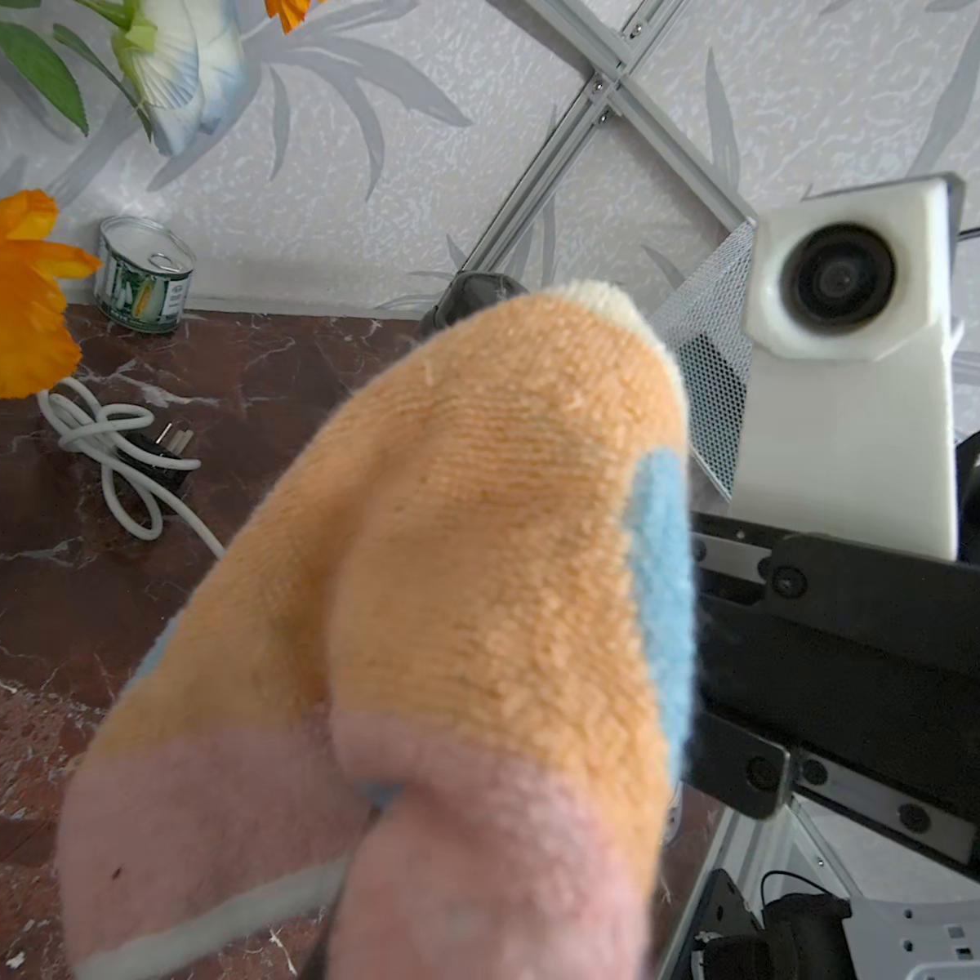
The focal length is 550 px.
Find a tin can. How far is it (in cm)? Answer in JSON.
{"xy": [142, 273], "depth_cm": 47.1}
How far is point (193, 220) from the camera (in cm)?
53.9
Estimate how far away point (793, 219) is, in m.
0.117
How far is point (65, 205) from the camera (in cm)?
46.1
